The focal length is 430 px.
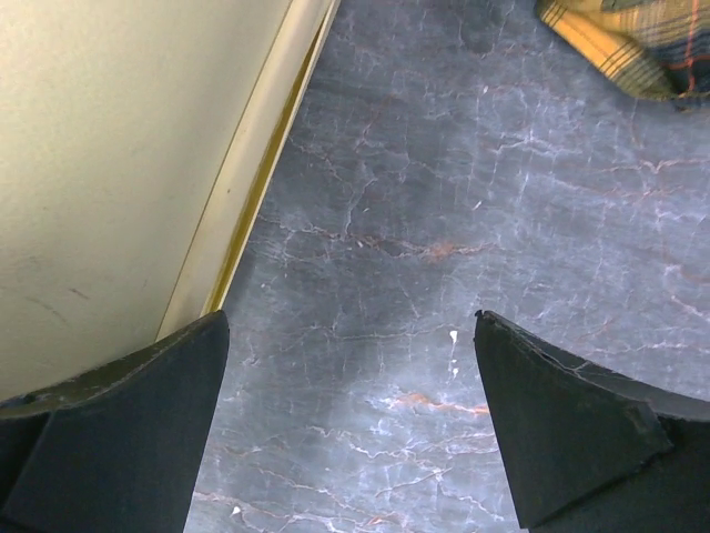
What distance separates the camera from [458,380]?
0.286 metres

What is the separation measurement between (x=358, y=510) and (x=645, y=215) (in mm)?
274

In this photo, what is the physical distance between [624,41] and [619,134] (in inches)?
2.39

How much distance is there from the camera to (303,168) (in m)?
0.269

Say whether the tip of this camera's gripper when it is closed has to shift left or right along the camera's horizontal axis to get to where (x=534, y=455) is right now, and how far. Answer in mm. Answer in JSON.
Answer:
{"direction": "right", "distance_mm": 44}

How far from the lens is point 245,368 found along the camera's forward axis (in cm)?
27.9

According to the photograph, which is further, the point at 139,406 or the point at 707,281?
the point at 707,281

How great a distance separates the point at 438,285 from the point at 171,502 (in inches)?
8.15

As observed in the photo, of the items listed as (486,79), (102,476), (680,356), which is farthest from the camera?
(680,356)

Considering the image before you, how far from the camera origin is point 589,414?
0.077 m

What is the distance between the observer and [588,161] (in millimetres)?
277

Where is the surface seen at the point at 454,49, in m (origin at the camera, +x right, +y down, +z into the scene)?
(0.062, -0.136, 0.267)

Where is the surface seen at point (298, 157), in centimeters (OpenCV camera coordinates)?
(-3.5, -6.9, 26.9)

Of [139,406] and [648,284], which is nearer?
[139,406]

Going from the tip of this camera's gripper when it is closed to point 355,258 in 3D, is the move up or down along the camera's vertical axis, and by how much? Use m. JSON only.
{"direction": "up", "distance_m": 0.023}

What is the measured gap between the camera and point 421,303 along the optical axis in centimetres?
28.0

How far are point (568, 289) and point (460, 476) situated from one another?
5.73 inches

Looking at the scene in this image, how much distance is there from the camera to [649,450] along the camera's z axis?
2.43 inches

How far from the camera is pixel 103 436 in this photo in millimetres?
75

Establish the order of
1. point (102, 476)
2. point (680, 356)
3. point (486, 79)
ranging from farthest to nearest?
point (680, 356), point (486, 79), point (102, 476)

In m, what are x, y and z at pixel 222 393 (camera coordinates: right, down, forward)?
(-0.086, 0.081, 0.280)

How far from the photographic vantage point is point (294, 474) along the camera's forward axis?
0.287 meters

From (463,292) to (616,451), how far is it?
0.214 meters

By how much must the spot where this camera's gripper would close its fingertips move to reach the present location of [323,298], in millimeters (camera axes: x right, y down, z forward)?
(-18, 2, 128)

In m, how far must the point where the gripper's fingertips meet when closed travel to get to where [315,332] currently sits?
0.134

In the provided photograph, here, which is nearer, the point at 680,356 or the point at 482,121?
the point at 482,121

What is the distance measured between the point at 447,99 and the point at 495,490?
0.262 m
